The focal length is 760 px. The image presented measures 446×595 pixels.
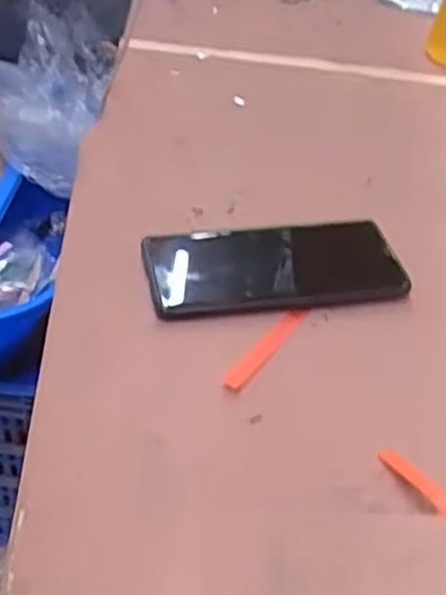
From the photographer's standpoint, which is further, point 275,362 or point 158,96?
point 158,96

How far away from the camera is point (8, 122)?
0.908 metres

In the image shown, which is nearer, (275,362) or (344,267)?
(275,362)

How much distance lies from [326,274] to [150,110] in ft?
0.916

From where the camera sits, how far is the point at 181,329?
45.3 cm

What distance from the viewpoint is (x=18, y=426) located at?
89.9cm

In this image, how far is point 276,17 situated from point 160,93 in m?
0.205

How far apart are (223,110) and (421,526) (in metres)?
0.427

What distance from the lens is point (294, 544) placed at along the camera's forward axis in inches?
13.14

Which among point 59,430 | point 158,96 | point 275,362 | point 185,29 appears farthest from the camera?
point 185,29

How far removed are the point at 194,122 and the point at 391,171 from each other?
0.183 metres

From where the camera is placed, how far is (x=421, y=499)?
360 mm

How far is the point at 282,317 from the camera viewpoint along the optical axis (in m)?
0.465

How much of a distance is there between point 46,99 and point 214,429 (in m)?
0.614

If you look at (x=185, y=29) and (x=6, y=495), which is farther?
(x=6, y=495)

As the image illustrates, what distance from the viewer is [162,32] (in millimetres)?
765

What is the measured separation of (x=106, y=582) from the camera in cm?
31.5

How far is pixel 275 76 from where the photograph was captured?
690mm

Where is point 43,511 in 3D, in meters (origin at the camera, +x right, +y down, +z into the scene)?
(-0.080, 0.095, 0.333)

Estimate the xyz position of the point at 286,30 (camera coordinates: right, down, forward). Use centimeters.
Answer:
(6.4, -26.7, 78.2)

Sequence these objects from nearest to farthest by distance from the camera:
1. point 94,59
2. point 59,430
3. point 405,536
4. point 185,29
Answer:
point 405,536 < point 59,430 < point 185,29 < point 94,59

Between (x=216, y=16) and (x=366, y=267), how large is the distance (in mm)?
407

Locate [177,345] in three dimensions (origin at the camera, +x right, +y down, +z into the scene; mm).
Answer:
(-26, 28, 443)
